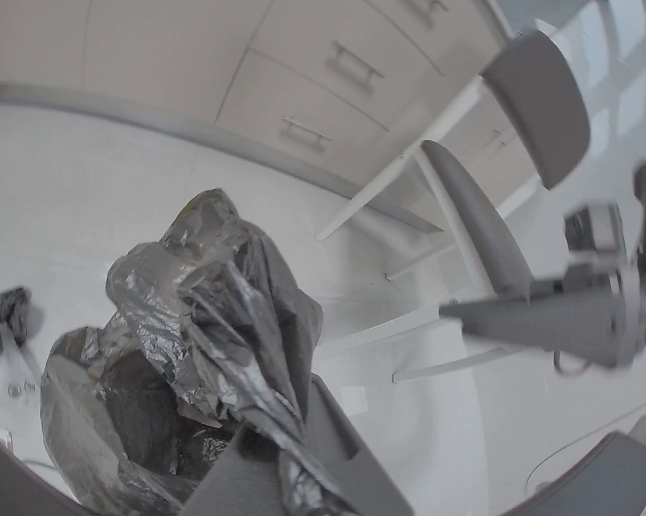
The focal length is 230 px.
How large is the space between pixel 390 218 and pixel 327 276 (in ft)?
1.99

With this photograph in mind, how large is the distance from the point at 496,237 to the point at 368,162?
0.58m

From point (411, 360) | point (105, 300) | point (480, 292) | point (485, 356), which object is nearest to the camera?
point (480, 292)

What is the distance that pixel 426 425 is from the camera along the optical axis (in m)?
0.65

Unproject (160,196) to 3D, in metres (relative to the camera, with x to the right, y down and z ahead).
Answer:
(-0.385, -0.148, 0.455)

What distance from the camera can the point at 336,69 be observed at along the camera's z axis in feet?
1.48

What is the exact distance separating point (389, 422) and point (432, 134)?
29.19 inches

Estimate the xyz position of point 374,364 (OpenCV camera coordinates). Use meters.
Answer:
(0.155, 0.309, 0.639)

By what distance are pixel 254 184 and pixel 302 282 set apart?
1.094ft

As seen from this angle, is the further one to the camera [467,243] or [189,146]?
[189,146]

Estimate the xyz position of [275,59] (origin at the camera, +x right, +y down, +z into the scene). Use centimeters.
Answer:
(-9.3, -44.6, 40.7)

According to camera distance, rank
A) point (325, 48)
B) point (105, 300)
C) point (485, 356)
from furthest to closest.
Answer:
point (485, 356) → point (325, 48) → point (105, 300)

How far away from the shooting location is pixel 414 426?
0.62 metres

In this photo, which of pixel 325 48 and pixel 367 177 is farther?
pixel 367 177

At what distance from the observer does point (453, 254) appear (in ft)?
3.98

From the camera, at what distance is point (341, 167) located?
0.75 m

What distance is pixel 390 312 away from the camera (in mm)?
790

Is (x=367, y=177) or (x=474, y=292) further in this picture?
(x=367, y=177)

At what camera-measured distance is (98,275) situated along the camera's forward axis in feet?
1.01

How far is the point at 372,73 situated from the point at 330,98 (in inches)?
4.86

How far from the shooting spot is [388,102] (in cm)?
54.9

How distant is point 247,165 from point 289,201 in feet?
0.60

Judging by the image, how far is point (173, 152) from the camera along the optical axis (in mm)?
527
